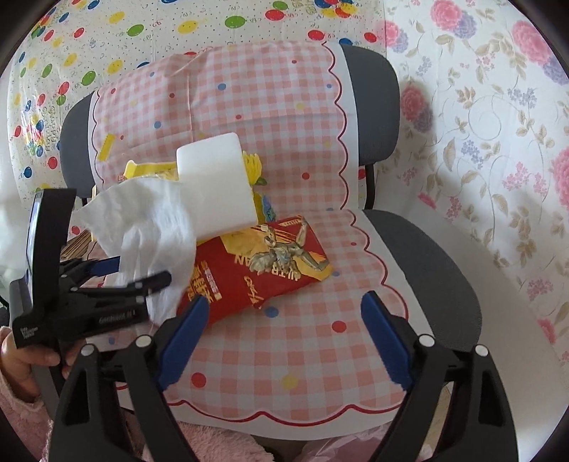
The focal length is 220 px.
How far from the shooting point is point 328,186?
1.367 feet

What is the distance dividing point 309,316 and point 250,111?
34.1 cm

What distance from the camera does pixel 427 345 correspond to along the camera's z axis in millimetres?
60

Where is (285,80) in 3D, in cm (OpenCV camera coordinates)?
(0.3, -29.0, 32.1)

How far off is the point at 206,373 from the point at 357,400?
138 millimetres

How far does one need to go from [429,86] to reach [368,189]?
0.368m

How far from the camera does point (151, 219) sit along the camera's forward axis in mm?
204

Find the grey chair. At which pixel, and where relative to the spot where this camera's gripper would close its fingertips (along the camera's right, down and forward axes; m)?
[426, 256], offset (0.212, -0.012, 0.146)

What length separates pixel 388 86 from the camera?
318mm

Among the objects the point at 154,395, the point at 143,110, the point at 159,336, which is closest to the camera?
the point at 154,395

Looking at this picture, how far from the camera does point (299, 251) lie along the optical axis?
0.256 meters

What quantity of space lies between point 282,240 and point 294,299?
0.220 ft

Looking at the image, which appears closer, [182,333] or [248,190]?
[182,333]

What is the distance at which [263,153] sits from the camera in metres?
0.378

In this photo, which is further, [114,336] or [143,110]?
[143,110]

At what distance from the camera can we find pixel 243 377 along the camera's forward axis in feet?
0.545

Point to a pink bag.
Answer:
(341, 447)

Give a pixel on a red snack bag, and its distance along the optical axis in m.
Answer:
(259, 263), 0.225 m

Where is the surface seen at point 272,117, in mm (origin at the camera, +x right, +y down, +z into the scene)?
(-20, -218, 346)

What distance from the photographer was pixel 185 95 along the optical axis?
306 mm

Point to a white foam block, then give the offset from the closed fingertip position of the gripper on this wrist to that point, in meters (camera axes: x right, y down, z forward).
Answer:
(213, 185), offset (-0.066, -0.087, 0.062)
